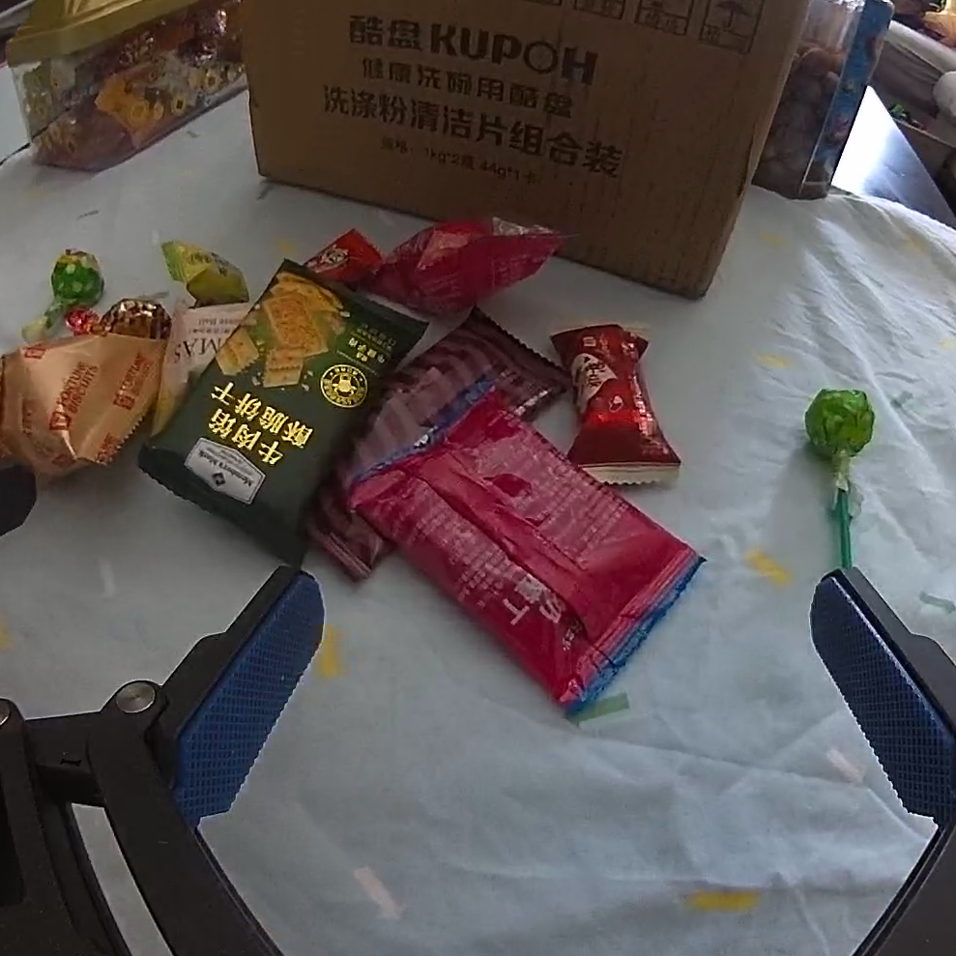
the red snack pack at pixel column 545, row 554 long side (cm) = 7.8
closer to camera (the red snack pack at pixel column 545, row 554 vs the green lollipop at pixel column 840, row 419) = red snack pack
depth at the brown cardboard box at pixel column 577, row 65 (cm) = 18.5
